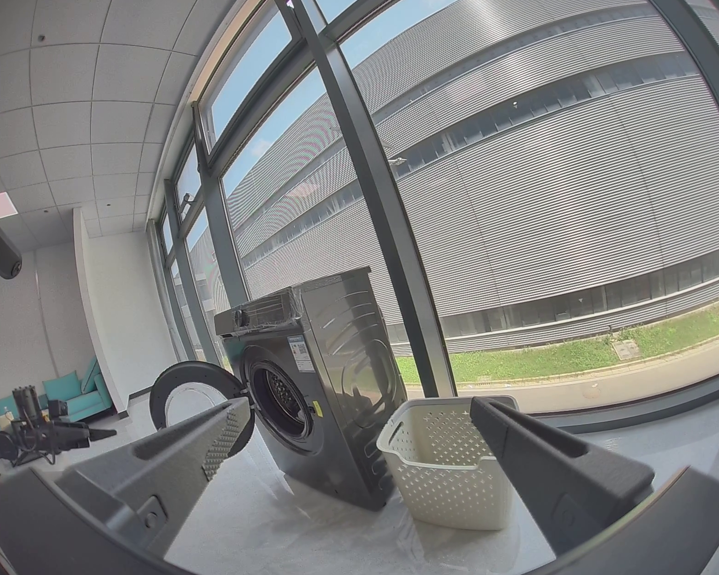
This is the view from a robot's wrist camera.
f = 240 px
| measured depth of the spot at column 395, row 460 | 0.557 m |
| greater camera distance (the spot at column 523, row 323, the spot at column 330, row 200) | the spot at column 330, row 200 |
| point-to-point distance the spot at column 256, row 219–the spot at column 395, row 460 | 1.637 m |
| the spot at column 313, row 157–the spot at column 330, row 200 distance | 0.279 m |
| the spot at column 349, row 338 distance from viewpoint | 0.746 m |
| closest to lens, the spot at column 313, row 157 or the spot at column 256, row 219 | the spot at column 313, row 157 |
